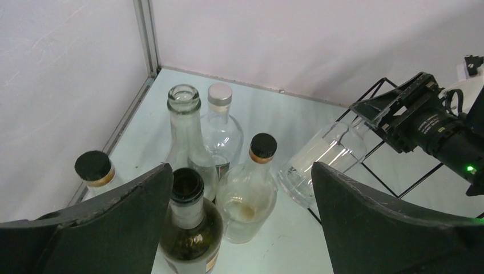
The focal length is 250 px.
Scanning the photo from right to left, which object comes up first: the black cap at column 93, row 162 or the silver cap at column 219, row 89? Answer in JSON.
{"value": "the silver cap"}
If the black cap at column 93, row 162 had been mistakenly moved to exactly where the silver cap at column 219, row 89 is, which way would it need to go back in the image, left or right? Answer in JSON.
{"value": "left"}
In a depth map from this camera where larger values mean farther, would the black cap at column 93, row 162 have a smaller value than the silver cap at column 219, row 89? Answer in JSON.
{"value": "yes"}
If you pan a magnifier upward starting at the photo's bottom edge, which of the silver cap at column 219, row 89 or the black cap at column 93, row 162 does it pass over first? Answer in JSON.
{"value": "the black cap"}
Would a student be correct in claiming the camera is closer to the silver cap at column 219, row 89 than to the black cap at column 93, row 162? Answer in JSON.
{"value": "no"}
